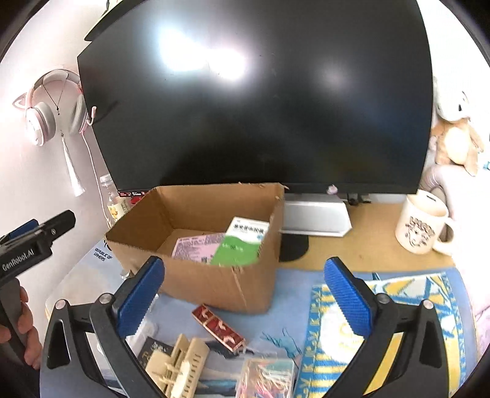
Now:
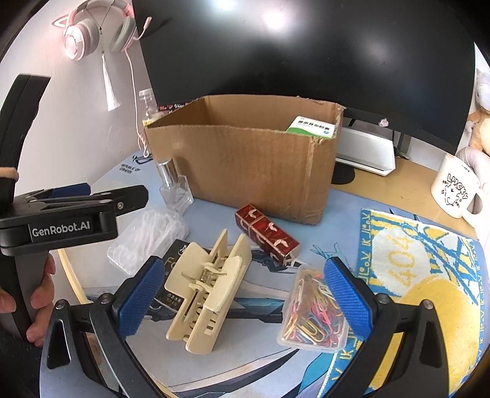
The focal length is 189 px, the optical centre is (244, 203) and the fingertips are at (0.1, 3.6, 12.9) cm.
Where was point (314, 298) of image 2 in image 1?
[259, 381]
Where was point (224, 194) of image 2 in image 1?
[182, 294]
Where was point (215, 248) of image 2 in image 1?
[175, 350]
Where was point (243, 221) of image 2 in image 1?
[198, 320]
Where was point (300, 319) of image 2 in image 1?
[249, 396]
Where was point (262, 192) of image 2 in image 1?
[209, 297]
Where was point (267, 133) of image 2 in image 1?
[197, 264]
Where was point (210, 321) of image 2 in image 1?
out of view
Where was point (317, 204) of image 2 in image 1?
[258, 303]
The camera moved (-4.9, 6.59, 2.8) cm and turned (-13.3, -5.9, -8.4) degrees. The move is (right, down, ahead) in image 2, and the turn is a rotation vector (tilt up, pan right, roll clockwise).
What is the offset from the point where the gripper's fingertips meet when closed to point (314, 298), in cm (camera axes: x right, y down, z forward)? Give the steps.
Same point in image 1: (259, 381)
Lens distortion: too large to triangulate
Depth ~ 12.6 cm
Right of the camera ~ 5.4 cm
Down from the camera ~ 7.4 cm
From the fingertips = (right, down, depth) - fingertips = (5.4, 7.4, 12.6) - (0.1, 3.6, 12.9) = (5.3, 3.8, -0.3) cm
Between the fingers? no
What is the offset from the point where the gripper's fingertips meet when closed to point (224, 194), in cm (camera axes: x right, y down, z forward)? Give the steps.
Same point in image 1: (182, 294)
Lens distortion: too large to triangulate
Depth ~ 21.9 cm
Right of the camera = (x - centre x) * depth / focal length = (224 - 244) * 21.9 / 189 = -2.3 cm
Down from the camera = (y - centre y) * depth / focal length = (194 - 203) * 21.9 / 189 = -1.0 cm
From the fingertips = (right, down, depth) - fingertips = (-2.3, -1.0, 21.9) - (0.1, 3.6, 12.9) = (-2.4, -4.6, 9.0) cm
Between the fingers? no
